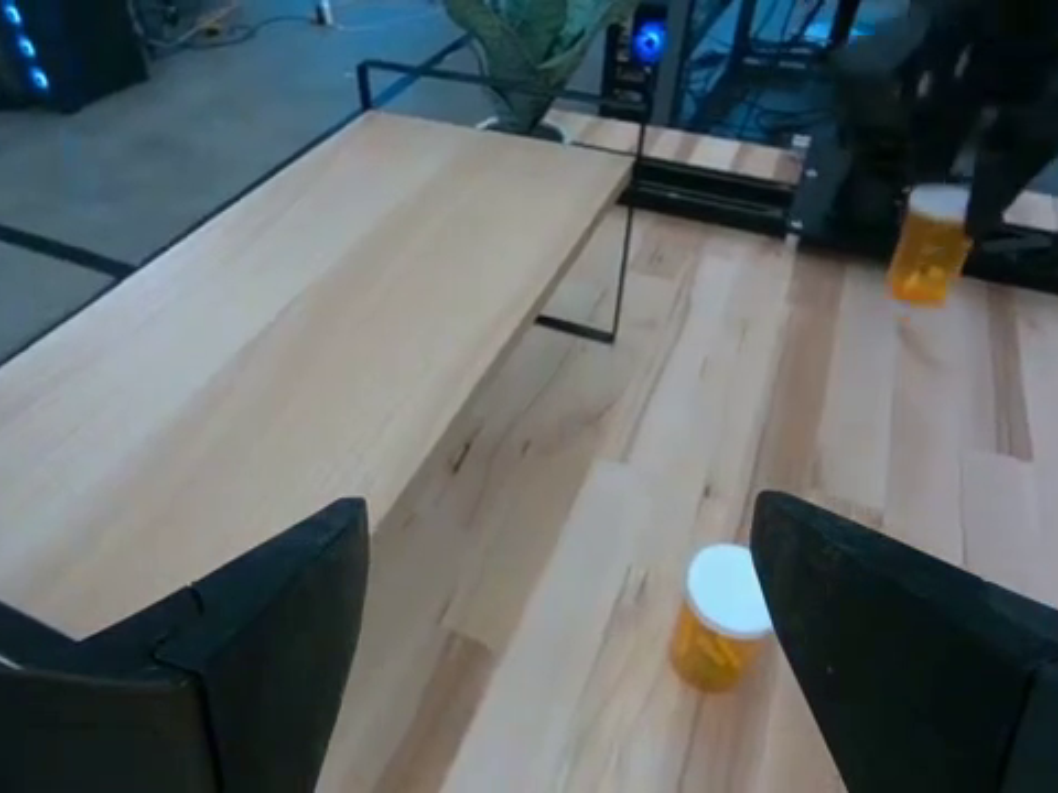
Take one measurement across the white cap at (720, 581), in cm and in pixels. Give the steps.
Actual size ≈ 4.3 cm
Edge pixels: (710, 546), (737, 637)
Size in pixels = √((737 − 710)² + (637 − 546)²) = 95 px
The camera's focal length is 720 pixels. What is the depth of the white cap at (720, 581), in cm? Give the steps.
Depth = focal length × actual size ÷ size in pixels = 720 × 4.3 ÷ 95 = 32.6 cm
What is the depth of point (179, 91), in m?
3.053
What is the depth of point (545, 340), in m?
0.552
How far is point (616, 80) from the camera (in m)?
2.500
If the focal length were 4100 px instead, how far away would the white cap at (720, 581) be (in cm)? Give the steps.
Depth = focal length × actual size ÷ size in pixels = 4100 × 4.3 ÷ 95 = 185.6 cm
